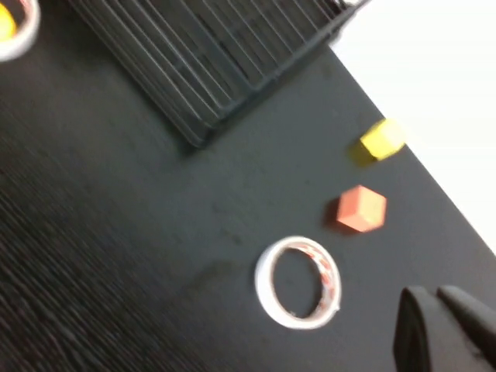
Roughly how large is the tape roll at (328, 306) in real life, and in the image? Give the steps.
Physical size ≈ 9.7 cm
Opposite edges: (298, 236), (298, 328)
Size in pixels = 328 - 236 = 92 px
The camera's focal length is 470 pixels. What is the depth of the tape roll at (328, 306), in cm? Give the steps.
Depth = focal length × physical size / size in pixels = 470 × 9.7 / 92 = 49.6 cm
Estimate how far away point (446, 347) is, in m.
0.086
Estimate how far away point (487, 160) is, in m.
0.656
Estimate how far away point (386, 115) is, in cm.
68.2
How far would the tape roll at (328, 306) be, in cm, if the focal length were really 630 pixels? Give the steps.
Depth = focal length × physical size / size in pixels = 630 × 9.7 / 92 = 66.4 cm
